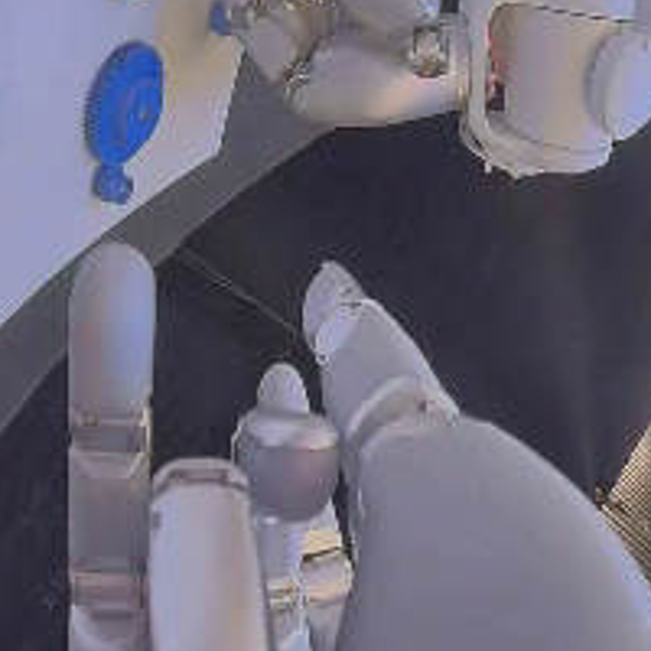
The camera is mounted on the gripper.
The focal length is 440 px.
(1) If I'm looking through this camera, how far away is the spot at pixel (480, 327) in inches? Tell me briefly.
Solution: Close to 41.1 in.
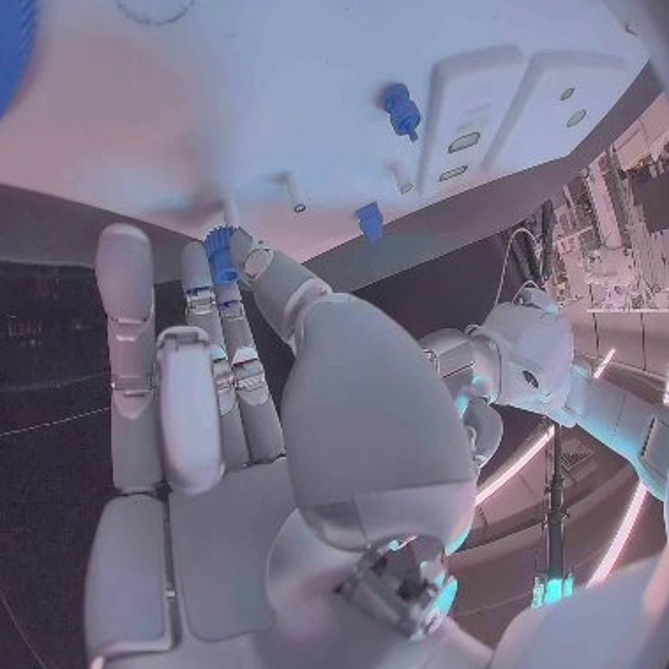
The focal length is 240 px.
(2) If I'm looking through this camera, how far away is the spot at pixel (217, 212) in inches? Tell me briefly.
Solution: Close to 4.9 in.
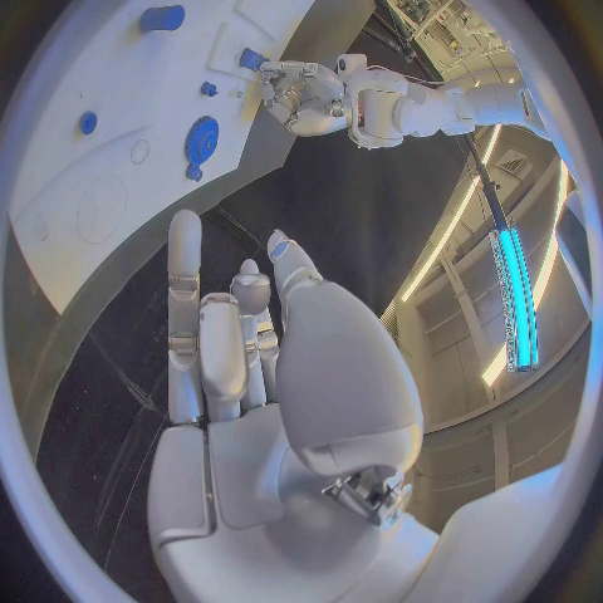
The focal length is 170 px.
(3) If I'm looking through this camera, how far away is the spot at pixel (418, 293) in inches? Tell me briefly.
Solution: Close to 93.4 in.
